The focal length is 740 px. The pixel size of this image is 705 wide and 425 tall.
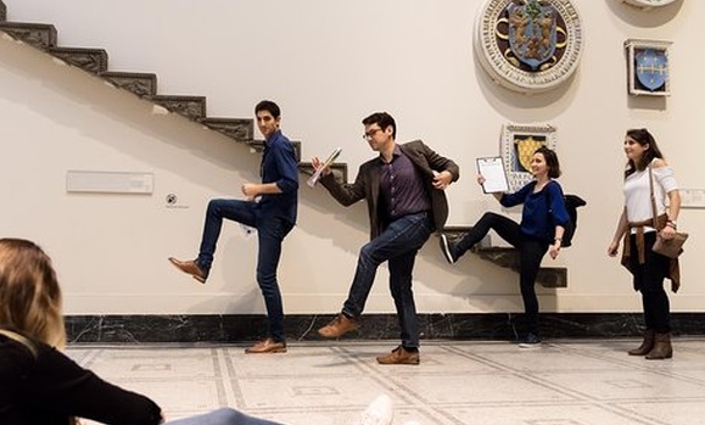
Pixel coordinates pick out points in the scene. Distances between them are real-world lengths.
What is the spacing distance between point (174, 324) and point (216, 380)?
1797mm

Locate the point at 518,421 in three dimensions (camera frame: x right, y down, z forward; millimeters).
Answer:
(727, 922, 3303)

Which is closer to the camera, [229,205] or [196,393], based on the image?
[196,393]

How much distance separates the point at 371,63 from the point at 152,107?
6.20 ft

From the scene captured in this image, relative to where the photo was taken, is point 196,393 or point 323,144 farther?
point 323,144

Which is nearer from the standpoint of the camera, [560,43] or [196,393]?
[196,393]

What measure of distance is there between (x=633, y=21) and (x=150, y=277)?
4929mm

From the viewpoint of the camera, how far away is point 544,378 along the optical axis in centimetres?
447

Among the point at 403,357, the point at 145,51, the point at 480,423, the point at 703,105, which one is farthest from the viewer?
the point at 703,105

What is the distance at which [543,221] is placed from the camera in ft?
19.6

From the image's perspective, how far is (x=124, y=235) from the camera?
5837mm

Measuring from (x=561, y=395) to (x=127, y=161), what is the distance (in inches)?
147

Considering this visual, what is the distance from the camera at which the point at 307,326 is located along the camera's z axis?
609cm

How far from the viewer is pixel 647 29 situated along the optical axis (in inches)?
275

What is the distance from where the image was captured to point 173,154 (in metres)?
5.92

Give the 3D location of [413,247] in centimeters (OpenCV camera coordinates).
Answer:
(39, 23, 483)

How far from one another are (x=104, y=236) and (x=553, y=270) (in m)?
3.73

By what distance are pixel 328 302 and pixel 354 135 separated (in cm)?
142

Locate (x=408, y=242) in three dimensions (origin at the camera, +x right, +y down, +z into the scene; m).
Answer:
(0.36, 0.20, 4.78)

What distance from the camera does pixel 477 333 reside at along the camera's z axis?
253 inches

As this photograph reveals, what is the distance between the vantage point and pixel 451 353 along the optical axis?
5.55 meters

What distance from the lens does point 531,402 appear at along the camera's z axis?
3.73 m

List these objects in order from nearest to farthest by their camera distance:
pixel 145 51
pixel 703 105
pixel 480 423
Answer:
pixel 480 423, pixel 145 51, pixel 703 105
